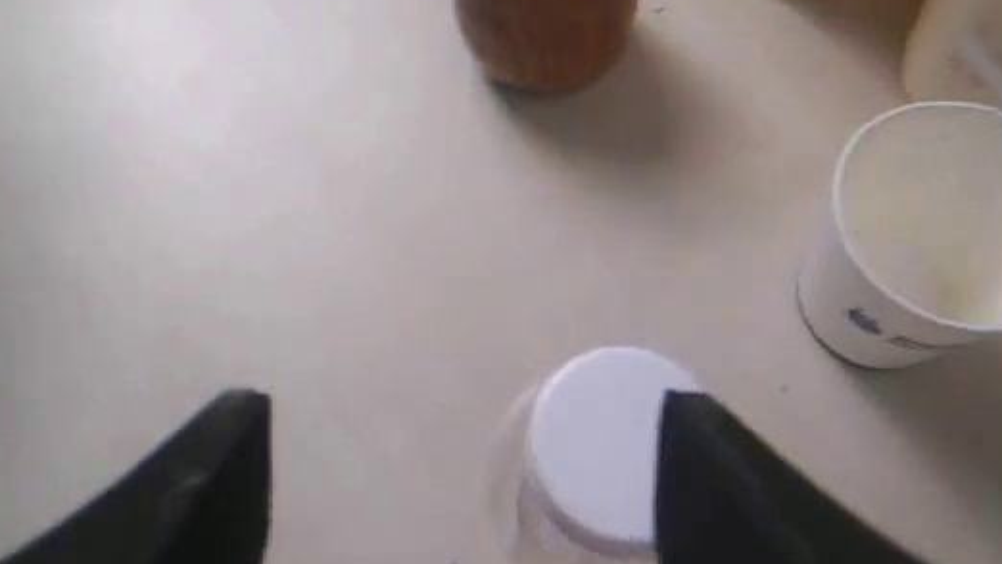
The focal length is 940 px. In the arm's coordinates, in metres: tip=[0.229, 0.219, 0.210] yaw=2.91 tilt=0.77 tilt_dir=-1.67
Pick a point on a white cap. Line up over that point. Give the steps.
White cap: at (601, 447)
Spot straight below the gripper: (535, 558)
Gap right in the image ≈ 0.019 m
Gap up in the image ≈ 0.013 m
Image right, in the arm's axes = (cos(yaw), sin(yaw)) = (cos(2.91), sin(2.91)) = (-0.973, 0.230)
Image up, in the arm's axes = (-sin(yaw), cos(yaw)) = (-0.230, -0.973)
Move = gap right × image right + gap up × image up = 0.019 × (-0.973, 0.230) + 0.013 × (-0.230, -0.973) = (-0.021, -0.008) m
New position = tip + move = (0.229, 0.219) + (-0.021, -0.008) = (0.208, 0.211) m
Length of the move = √((-0.021)² + (-0.008)²) = 0.022 m
Already lined up (within 0.02 m)? 0.022 ≥ 0.02, so no
